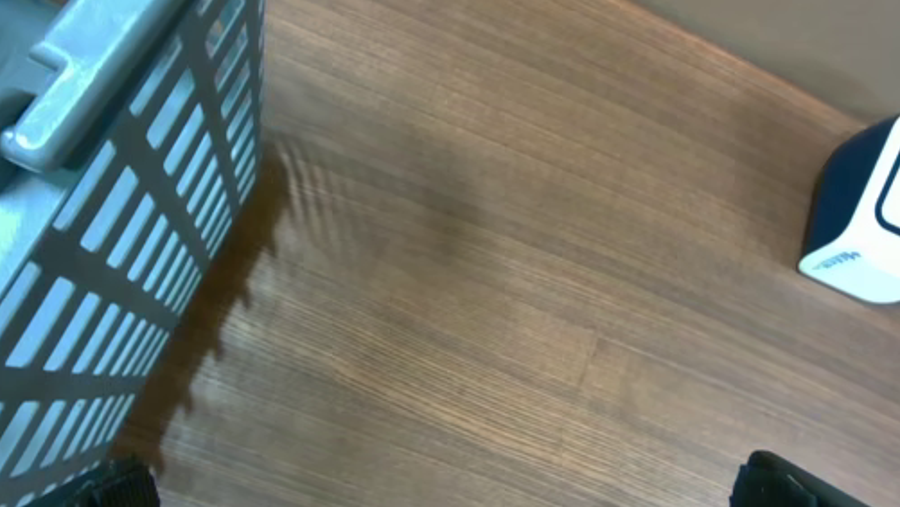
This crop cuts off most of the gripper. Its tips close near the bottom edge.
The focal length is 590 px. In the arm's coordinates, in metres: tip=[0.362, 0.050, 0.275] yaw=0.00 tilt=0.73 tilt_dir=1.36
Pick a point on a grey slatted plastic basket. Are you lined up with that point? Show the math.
Grey slatted plastic basket: pixel (85, 103)
Spot straight below the gripper: (363, 442)
Gap right in the image ≈ -0.066 m
Gap up in the image ≈ 0.067 m
Image right, in the arm's axes = (cos(yaw), sin(yaw)) = (cos(0.00), sin(0.00)) = (1.000, 0.000)
Image up, in the arm's axes = (-sin(yaw), cos(yaw)) = (0.000, 1.000)
Move = gap right × image right + gap up × image up = -0.066 × (1.000, 0.000) + 0.067 × (0.000, 1.000) = (-0.066, 0.067) m
New position = tip + move = (0.362, 0.050) + (-0.066, 0.067) = (0.296, 0.117) m
Distance to move = √((-0.066)² + 0.067²) = 0.094 m
Lined up (within 0.02 m)? 0.094 ≥ 0.02, so no
